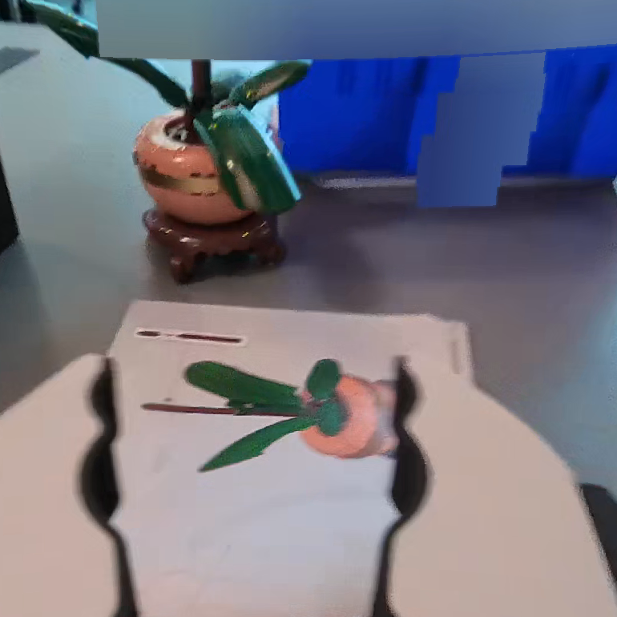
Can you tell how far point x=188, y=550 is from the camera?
~8.7 inches
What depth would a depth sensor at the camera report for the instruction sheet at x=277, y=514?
~9.3 inches
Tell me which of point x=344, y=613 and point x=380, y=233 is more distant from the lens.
point x=380, y=233
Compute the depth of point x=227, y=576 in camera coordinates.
~8.4 inches
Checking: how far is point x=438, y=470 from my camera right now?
~3.7 inches
